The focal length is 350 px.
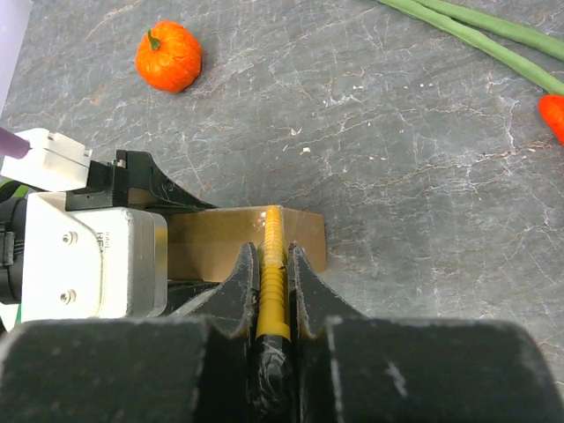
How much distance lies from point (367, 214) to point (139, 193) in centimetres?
18.9

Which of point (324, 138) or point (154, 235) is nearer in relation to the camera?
point (154, 235)

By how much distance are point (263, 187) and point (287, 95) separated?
0.328ft

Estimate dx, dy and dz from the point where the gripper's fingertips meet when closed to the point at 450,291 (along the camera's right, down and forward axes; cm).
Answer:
(13.2, 4.2, 11.1)

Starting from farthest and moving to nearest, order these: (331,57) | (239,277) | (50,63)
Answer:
(50,63), (331,57), (239,277)

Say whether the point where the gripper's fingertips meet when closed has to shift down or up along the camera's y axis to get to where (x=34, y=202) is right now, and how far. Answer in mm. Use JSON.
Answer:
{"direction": "up", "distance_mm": 22}

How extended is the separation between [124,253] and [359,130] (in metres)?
0.253

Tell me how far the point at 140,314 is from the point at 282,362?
0.215 ft

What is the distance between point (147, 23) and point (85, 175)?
0.468 meters

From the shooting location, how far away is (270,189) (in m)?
0.345

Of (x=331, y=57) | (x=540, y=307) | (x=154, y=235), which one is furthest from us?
(x=331, y=57)

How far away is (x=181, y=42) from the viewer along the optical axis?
0.381 m

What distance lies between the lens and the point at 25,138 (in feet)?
0.344

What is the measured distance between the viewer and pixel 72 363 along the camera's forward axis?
0.032m

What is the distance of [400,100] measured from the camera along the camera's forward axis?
0.308m

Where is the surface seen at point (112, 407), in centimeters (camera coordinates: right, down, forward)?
(-1.5, 1.7, 3.0)

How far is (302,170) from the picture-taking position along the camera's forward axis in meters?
0.334

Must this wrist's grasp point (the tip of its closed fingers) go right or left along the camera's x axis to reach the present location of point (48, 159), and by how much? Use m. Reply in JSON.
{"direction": "left", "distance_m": 0.069}

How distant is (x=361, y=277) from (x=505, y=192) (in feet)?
0.418

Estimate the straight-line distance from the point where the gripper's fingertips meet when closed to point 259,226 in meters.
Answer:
0.083

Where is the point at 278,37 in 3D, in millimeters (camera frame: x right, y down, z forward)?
(-2, -194, 381)

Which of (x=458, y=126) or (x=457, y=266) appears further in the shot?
(x=458, y=126)

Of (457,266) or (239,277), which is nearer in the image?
(239,277)

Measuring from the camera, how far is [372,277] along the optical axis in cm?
28.7

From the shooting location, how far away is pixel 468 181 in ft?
0.887

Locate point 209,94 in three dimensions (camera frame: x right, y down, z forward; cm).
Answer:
(-8.4, -13.9, 40.6)

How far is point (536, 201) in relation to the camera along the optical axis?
0.817ft
